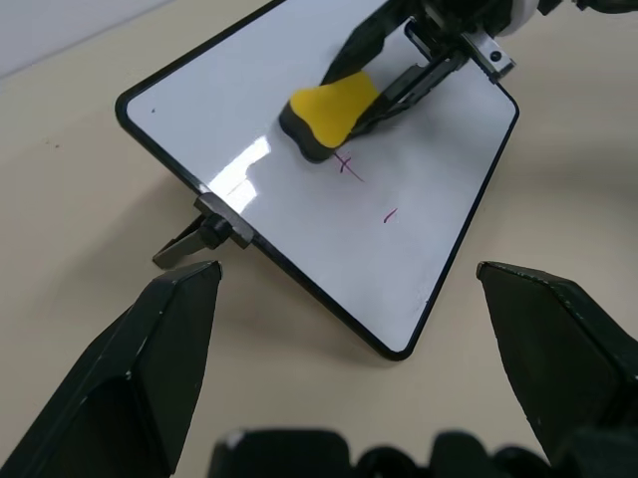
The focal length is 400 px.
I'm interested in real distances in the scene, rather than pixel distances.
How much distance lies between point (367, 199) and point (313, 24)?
128mm

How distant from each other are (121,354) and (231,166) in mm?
150

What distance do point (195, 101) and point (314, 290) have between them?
115 millimetres

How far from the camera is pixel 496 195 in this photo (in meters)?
0.294

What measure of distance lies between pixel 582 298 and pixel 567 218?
0.802ft

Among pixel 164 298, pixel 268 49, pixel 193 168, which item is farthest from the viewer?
pixel 268 49

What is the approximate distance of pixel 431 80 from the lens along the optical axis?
0.745 feet

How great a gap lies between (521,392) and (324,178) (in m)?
0.164

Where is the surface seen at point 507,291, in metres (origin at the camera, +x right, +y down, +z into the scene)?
(0.044, 0.012, 0.090)

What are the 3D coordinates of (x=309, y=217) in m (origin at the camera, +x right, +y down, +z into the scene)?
(-0.005, -0.013, 0.213)

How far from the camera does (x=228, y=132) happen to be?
0.673 ft

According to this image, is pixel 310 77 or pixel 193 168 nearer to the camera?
pixel 193 168

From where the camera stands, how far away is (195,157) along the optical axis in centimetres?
19.2

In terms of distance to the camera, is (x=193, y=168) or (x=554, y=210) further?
(x=554, y=210)

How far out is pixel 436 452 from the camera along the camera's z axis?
0.052m

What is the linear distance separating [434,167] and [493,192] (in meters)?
0.060

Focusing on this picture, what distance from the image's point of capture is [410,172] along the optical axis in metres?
0.260

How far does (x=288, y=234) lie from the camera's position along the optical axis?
7.99 inches

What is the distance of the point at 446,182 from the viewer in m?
0.273

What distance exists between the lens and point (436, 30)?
22.8 centimetres

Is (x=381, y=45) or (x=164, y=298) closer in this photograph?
(x=164, y=298)

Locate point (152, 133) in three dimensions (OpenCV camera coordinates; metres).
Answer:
(-0.079, -0.051, 0.185)

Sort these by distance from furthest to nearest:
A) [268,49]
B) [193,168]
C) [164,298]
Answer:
[268,49], [193,168], [164,298]
